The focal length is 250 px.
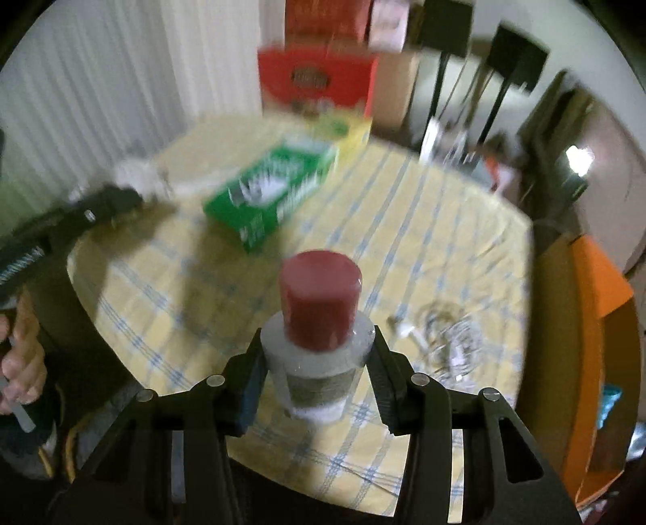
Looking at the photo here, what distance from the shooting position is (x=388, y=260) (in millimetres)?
193

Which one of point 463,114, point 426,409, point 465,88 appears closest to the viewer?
point 426,409

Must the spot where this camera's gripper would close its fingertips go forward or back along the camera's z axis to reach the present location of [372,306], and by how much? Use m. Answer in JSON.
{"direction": "forward", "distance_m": 0.046}

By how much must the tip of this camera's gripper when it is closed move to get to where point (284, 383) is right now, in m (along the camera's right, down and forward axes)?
(-0.015, 0.013, -0.031)

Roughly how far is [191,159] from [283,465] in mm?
323

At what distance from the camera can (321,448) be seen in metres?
0.128

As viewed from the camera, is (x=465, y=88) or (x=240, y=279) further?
(x=465, y=88)

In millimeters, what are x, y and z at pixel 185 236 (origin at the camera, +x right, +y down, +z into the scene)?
(-119, -28, 202)

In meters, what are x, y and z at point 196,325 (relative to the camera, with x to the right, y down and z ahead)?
(-0.090, 0.043, 0.166)

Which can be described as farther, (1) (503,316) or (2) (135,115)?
(2) (135,115)

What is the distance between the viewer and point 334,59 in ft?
1.452

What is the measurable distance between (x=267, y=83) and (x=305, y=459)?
0.756 metres

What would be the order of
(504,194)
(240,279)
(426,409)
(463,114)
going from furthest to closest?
(463,114) > (504,194) > (240,279) > (426,409)

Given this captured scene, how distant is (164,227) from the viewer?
0.684 feet

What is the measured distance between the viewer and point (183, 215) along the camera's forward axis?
215mm

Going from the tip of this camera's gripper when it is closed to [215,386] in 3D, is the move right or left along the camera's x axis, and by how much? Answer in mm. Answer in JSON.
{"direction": "left", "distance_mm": 36}

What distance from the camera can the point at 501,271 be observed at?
0.188 meters

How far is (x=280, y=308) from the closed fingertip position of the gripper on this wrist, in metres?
0.053

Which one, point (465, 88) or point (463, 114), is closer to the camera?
point (465, 88)

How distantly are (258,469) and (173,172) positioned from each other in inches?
12.18

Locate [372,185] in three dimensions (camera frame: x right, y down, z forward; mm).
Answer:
(54, -82, 233)

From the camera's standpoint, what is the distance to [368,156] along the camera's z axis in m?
0.256

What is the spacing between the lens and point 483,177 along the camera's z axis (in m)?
0.501

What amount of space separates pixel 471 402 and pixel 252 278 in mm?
163

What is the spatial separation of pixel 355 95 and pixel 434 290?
574mm

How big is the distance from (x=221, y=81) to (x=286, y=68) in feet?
0.550

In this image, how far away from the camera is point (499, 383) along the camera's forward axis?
0.141 metres
